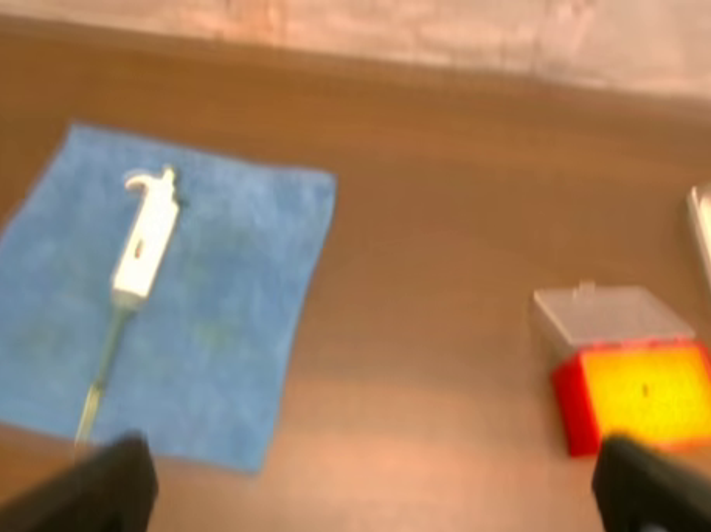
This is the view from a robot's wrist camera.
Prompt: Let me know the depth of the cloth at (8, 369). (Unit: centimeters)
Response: 42.4 centimetres

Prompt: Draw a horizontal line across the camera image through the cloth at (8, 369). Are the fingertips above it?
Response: no

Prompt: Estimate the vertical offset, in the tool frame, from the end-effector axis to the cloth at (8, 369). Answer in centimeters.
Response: down: 18.3 centimetres

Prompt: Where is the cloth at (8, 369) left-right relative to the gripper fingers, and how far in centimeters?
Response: left: 31.8 centimetres

